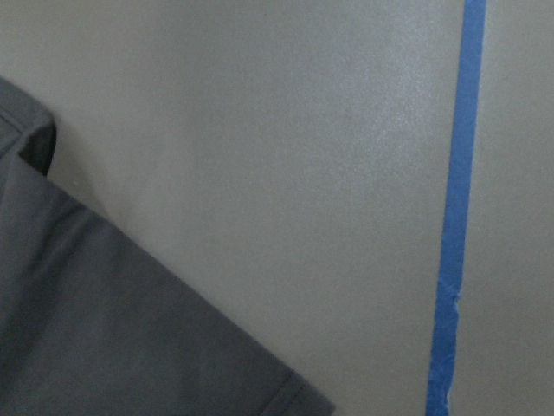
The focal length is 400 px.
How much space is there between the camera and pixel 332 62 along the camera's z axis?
195mm

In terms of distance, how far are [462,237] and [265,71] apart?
0.395 ft

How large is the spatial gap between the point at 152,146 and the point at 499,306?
0.564 feet

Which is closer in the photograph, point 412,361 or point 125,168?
point 412,361

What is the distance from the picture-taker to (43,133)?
0.187 metres

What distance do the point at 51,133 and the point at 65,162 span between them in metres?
0.015

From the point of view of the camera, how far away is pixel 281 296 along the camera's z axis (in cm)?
17.7

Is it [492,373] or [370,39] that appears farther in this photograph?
[370,39]

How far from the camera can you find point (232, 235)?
18.3 cm

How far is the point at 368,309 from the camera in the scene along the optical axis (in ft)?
0.572

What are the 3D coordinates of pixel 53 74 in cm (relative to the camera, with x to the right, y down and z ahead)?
(-11.3, -6.6, 20.1)

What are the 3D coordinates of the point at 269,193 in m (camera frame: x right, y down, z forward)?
(-0.004, -0.006, 0.185)

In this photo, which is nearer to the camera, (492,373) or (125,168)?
(492,373)

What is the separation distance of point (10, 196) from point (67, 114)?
0.047 metres

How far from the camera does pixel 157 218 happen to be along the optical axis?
186 millimetres

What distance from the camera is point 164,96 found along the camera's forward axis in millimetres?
196

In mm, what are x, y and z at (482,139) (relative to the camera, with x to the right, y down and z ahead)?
(94, -31, 185)

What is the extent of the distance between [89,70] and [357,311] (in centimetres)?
17.4

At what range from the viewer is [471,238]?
0.177 m

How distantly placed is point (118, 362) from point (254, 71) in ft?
0.486

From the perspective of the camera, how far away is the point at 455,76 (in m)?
0.191
